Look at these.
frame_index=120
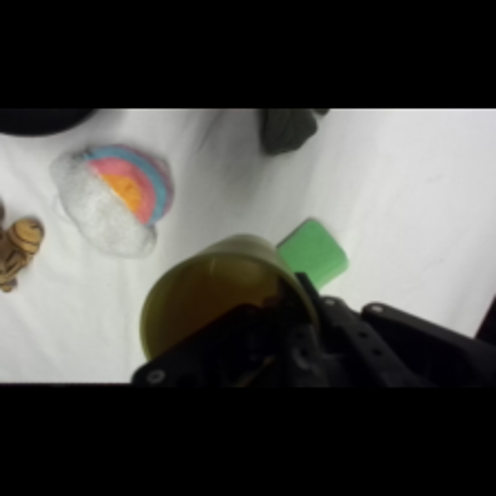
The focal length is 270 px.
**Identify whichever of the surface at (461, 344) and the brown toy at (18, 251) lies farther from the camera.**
The brown toy at (18, 251)

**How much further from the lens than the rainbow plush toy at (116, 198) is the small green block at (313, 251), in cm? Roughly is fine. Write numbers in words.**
Nine centimetres

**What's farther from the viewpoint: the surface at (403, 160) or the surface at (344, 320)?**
The surface at (403, 160)

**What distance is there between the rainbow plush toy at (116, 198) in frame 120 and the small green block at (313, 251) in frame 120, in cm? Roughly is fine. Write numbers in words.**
Twenty-four centimetres

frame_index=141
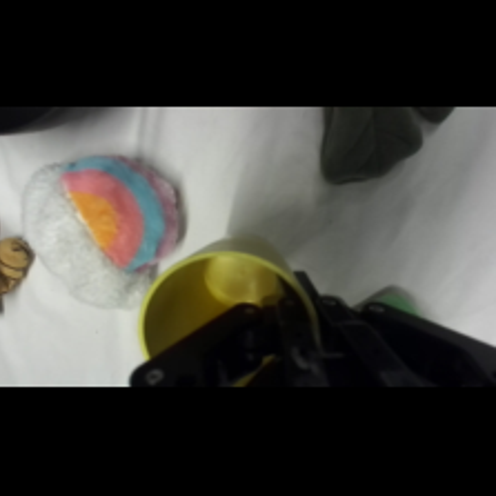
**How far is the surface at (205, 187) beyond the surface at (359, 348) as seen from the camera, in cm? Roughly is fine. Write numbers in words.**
Fourteen centimetres

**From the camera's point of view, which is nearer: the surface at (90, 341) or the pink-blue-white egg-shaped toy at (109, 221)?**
The pink-blue-white egg-shaped toy at (109, 221)

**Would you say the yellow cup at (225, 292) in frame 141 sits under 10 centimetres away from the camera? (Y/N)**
N

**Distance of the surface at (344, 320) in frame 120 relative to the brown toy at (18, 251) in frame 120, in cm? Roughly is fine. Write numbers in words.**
Thirty-six centimetres

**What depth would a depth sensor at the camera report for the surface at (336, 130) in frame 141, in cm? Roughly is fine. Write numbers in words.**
Seventeen centimetres

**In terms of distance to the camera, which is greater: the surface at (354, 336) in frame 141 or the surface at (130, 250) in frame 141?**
The surface at (130, 250) in frame 141

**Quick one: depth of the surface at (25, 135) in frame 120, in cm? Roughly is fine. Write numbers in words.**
Twenty-three centimetres

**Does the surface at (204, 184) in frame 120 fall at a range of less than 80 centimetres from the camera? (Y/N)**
Y

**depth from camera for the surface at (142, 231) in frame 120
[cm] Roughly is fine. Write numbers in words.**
Twenty-eight centimetres

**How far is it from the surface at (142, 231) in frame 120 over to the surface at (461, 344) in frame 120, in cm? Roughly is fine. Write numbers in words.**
Twenty-seven centimetres

